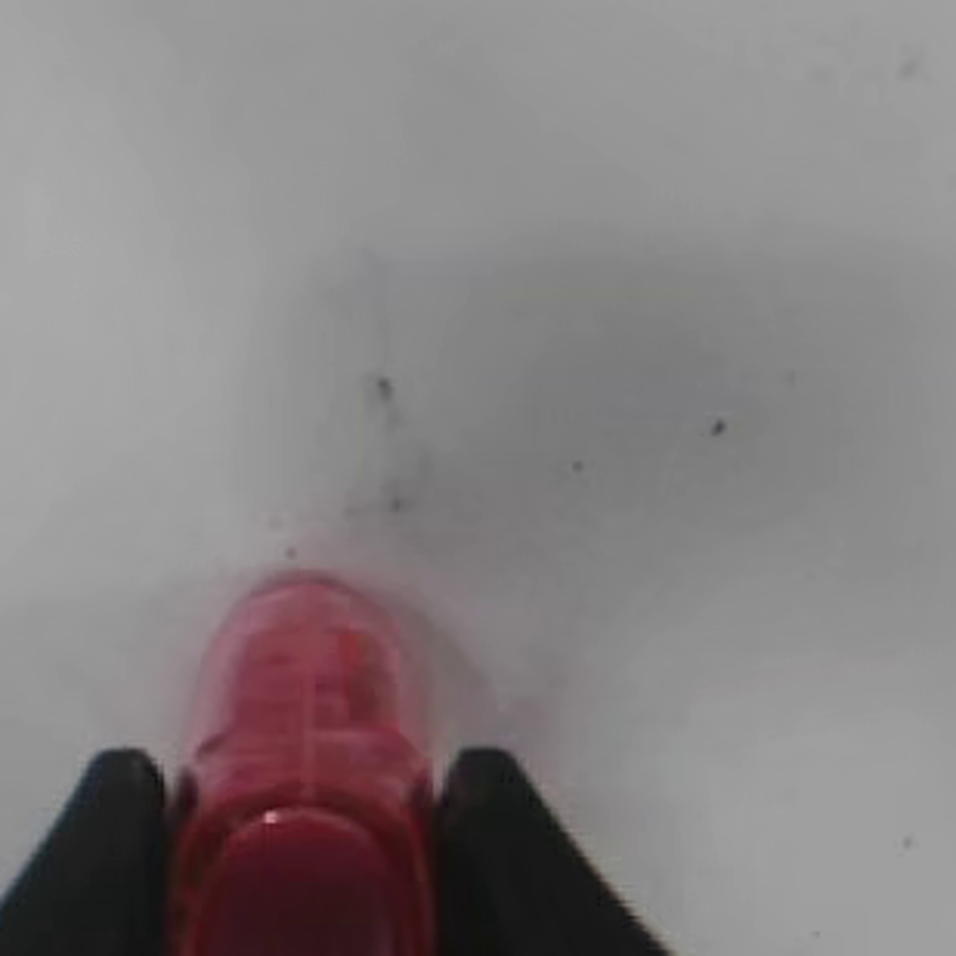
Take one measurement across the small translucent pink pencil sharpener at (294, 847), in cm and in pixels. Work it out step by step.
Actual size ≈ 1.7 cm
Endpoints: (177, 847), (428, 847)
Apparent size = 428 - 177 = 251 px
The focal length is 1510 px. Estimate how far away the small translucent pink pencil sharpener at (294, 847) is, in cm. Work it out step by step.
Depth = focal length × actual size / apparent size = 1510 × 1.7 / 251 = 10.2 cm
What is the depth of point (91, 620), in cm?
13.7
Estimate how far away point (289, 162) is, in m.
0.123
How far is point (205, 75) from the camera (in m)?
0.121
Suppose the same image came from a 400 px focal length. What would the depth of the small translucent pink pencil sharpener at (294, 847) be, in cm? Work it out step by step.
Depth = focal length × actual size / apparent size = 400 × 1.7 / 251 = 2.7 cm
